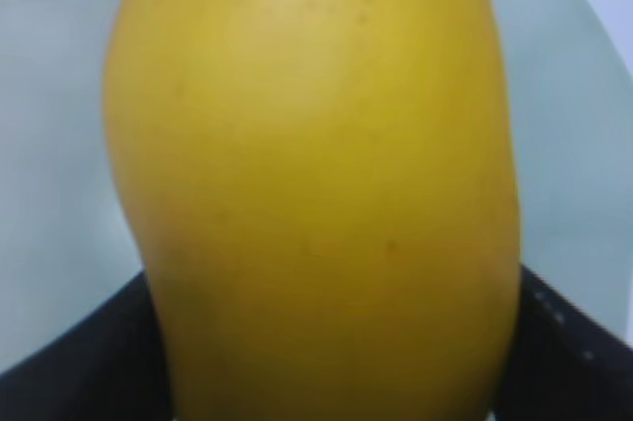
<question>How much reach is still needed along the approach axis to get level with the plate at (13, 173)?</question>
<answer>around 66 millimetres</answer>
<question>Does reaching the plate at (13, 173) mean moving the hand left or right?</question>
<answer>left</answer>
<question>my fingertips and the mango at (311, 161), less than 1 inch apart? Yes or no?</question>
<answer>no</answer>
